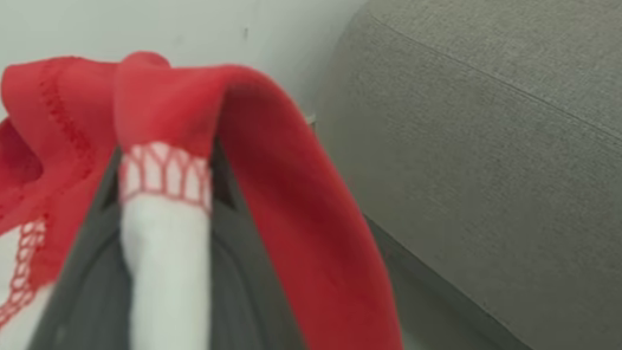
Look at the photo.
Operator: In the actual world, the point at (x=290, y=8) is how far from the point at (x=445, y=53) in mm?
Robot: 234
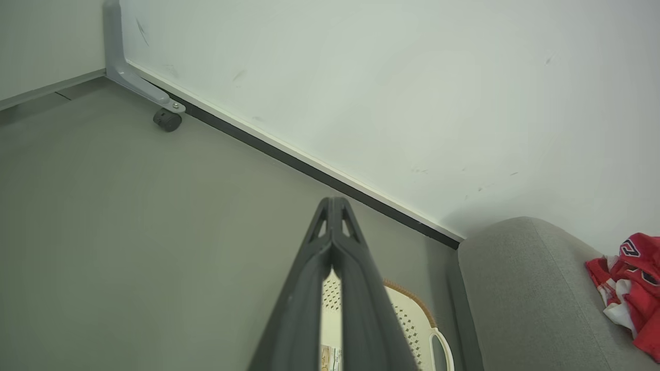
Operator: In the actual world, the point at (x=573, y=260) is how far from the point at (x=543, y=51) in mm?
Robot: 457
